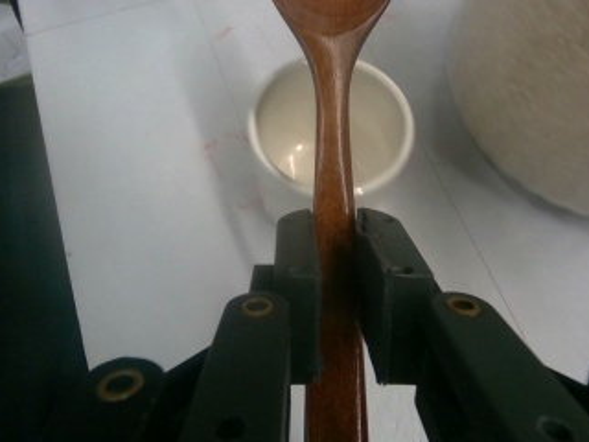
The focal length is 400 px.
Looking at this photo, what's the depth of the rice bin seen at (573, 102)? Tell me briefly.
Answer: Maybe 143 mm.
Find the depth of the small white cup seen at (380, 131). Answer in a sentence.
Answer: Its depth is about 169 mm.
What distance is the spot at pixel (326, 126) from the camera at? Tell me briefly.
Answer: Maybe 103 mm.
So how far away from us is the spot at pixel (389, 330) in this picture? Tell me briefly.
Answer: Roughly 75 mm.
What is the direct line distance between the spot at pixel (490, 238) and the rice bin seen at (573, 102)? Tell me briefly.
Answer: ~84 mm
